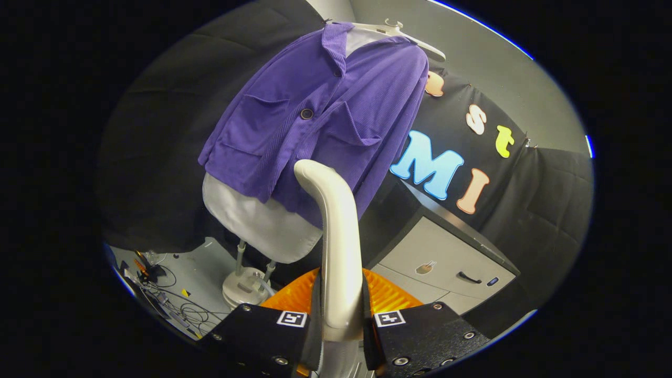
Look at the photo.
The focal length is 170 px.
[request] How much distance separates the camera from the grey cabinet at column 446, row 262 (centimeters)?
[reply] Somewhere near 31.9 cm.
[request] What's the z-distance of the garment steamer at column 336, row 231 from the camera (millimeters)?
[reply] It's about 131 mm away.
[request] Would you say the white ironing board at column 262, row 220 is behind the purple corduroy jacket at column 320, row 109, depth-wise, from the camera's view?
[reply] yes
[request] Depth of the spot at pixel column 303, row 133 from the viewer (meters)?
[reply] It's about 0.259 m away.
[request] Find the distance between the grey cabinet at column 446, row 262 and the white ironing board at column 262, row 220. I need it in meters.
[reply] About 0.431 m.
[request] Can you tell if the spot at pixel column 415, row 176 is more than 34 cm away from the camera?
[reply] yes
